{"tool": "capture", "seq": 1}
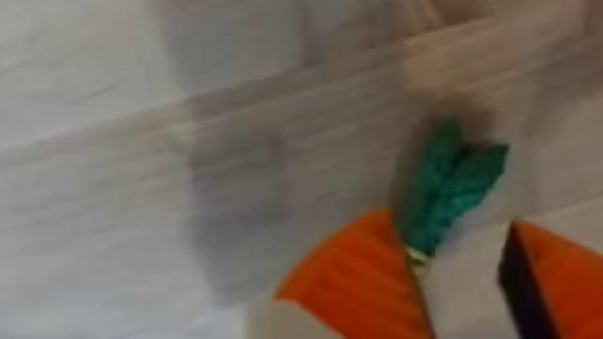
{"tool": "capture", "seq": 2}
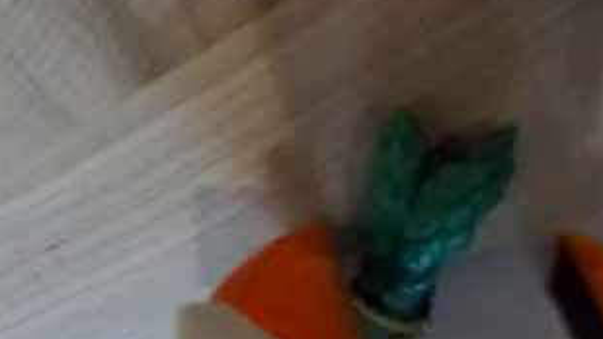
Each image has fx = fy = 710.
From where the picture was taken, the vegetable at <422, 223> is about 0.17 meters away.
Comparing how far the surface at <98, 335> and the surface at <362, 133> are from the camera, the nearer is the surface at <362, 133>.
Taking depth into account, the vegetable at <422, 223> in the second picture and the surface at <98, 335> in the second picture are 0.11 meters apart.
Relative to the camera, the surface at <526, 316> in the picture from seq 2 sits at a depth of 0.21 meters.
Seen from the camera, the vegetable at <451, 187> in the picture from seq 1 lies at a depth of 0.28 meters.
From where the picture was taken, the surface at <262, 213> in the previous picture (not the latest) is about 0.30 meters away.
